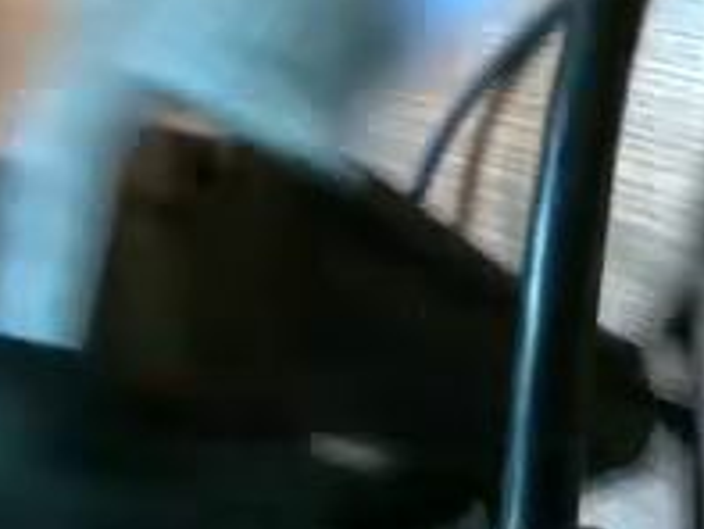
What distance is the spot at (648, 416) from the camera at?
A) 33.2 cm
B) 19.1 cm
B) 19.1 cm
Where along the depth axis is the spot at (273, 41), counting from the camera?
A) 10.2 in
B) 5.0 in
B) 5.0 in
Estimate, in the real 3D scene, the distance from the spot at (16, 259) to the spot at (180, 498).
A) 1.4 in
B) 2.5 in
A) 1.4 in
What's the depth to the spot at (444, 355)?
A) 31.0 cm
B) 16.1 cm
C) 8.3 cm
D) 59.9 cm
B) 16.1 cm
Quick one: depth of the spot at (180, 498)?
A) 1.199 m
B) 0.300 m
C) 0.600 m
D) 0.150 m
D) 0.150 m
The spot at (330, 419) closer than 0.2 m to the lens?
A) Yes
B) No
A) Yes
